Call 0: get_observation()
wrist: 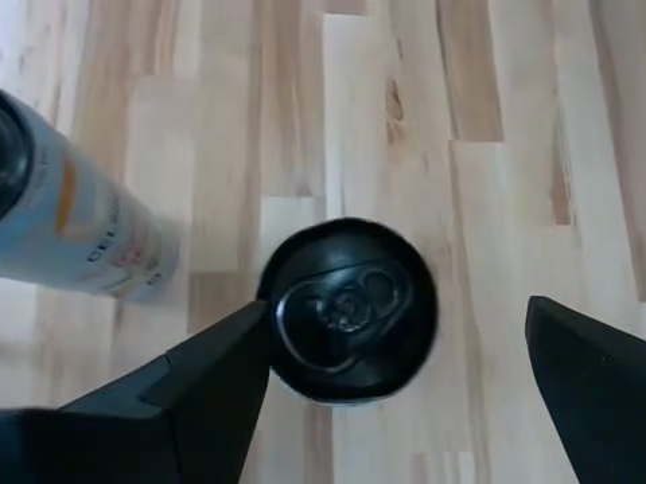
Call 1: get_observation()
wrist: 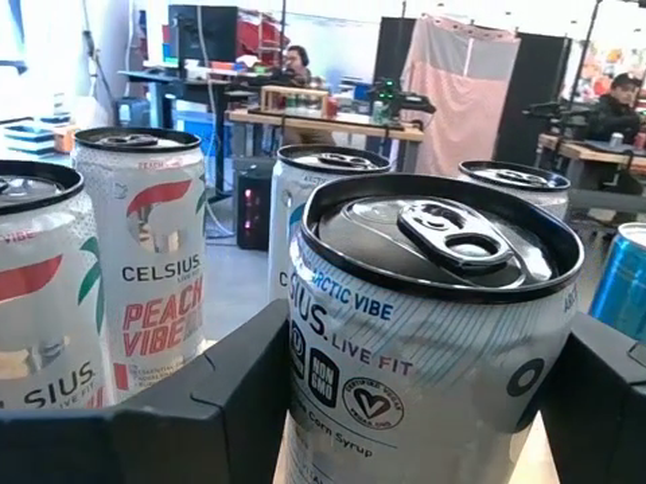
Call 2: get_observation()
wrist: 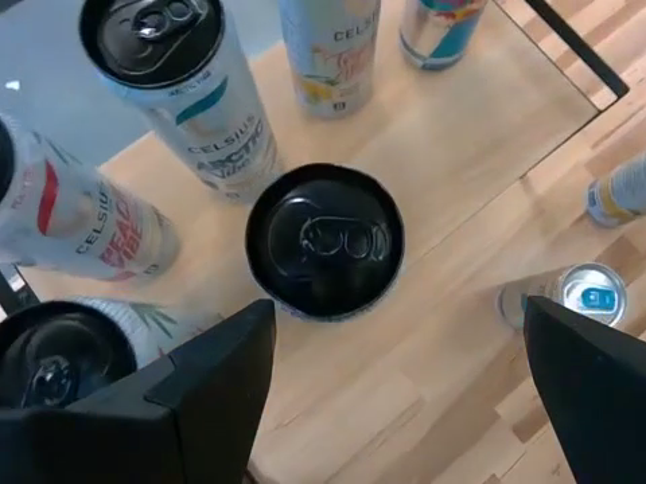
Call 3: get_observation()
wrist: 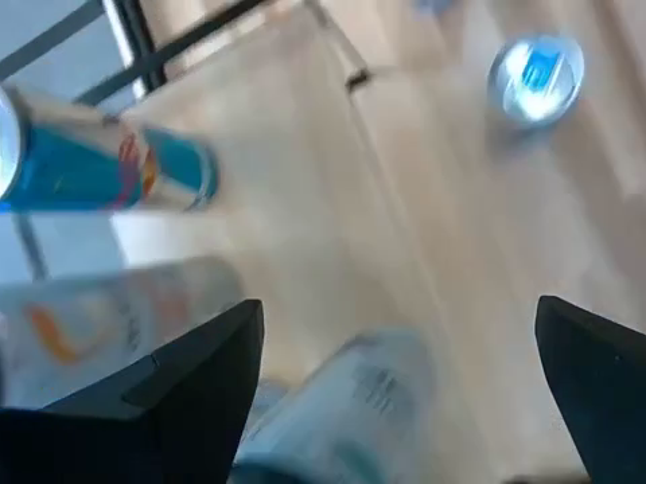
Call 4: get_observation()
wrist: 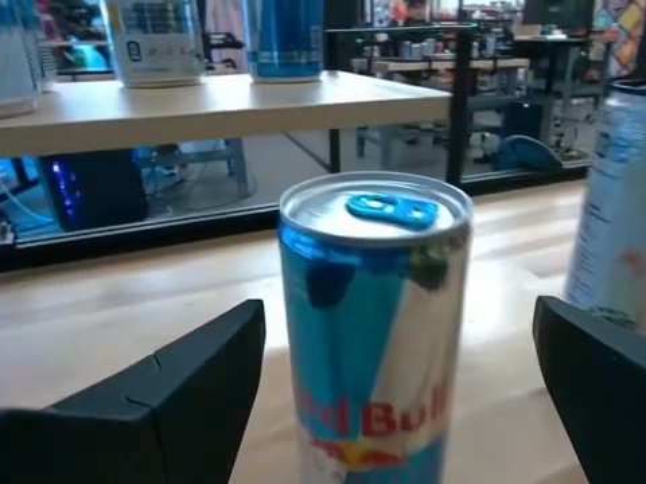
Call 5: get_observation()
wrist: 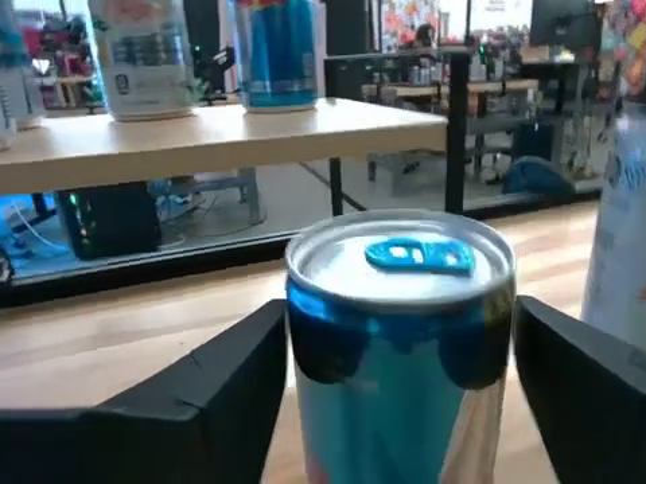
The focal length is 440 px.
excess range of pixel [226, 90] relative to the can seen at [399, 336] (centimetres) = 328
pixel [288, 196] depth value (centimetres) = 375
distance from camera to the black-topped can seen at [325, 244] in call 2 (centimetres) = 15
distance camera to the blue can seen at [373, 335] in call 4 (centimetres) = 11
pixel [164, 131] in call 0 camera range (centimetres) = 30
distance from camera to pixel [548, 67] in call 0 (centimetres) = 33
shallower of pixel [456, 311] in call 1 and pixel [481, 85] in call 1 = pixel [456, 311] in call 1
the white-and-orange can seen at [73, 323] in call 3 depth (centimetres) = 18
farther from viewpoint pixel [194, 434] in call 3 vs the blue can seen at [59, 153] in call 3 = blue can seen at [59, 153] in call 3
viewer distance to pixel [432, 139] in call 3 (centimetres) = 39
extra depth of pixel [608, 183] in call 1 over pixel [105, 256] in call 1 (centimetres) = 291
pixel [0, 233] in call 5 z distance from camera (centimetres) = 319
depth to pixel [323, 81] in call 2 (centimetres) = 27
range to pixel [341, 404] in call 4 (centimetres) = 12
